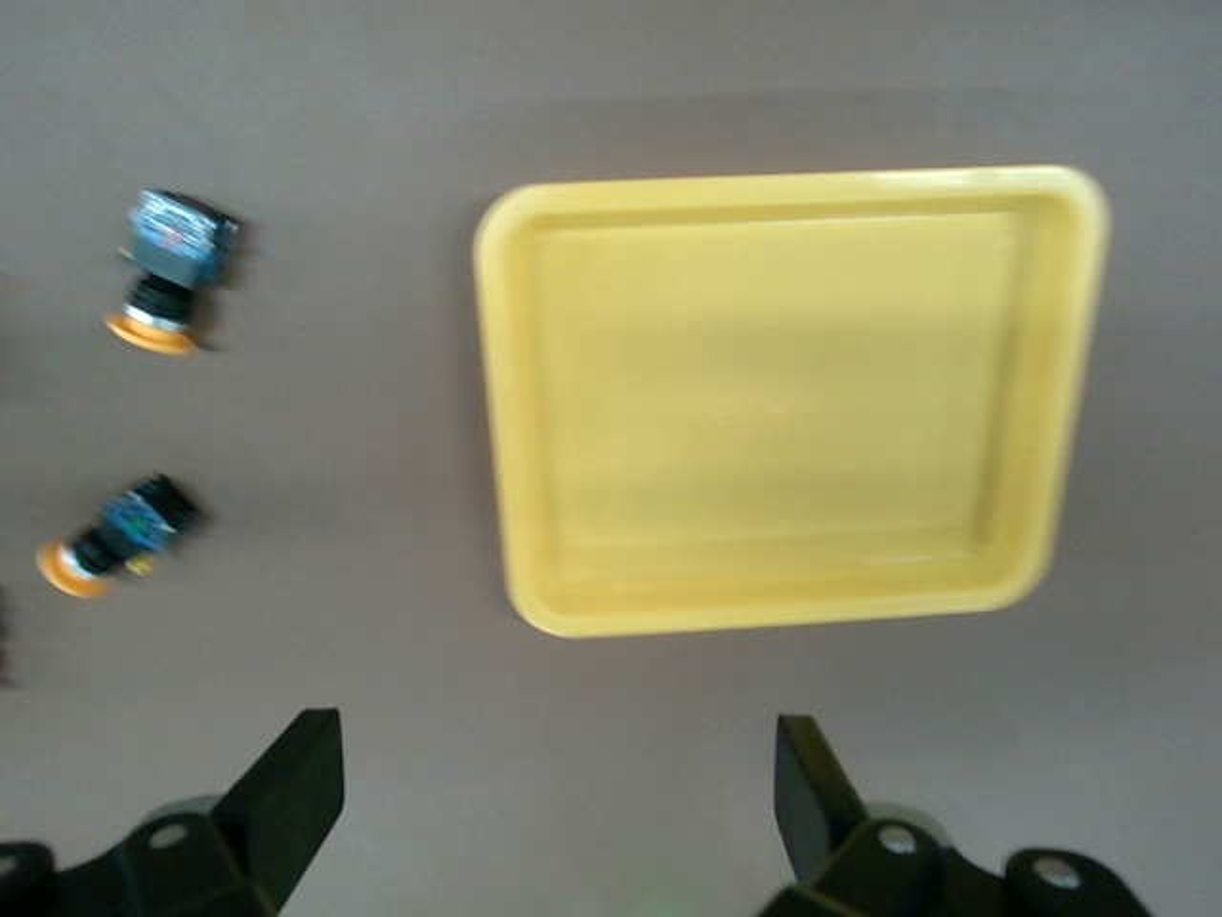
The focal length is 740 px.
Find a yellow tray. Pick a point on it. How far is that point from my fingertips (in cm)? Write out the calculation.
Where the fingertips would meet: at (567, 730), depth: about 16.4 cm
Yellow tray: at (783, 402), depth: about 44.4 cm
Ahead = object depth - fingertip depth = 44.4 - 16.4 = 28.0 cm
Right of the fingertips: about 11.2 cm
Down from the fingertips: about -9.5 cm
Straight-line distance = sqrt(ahead^2 + right^2 + down^2) = sqrt(28.0^2 + 11.2^2 + (-9.5)^2) = 31.6 cm
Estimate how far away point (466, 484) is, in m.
0.453
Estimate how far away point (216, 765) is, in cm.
51.7
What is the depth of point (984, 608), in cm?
46.9
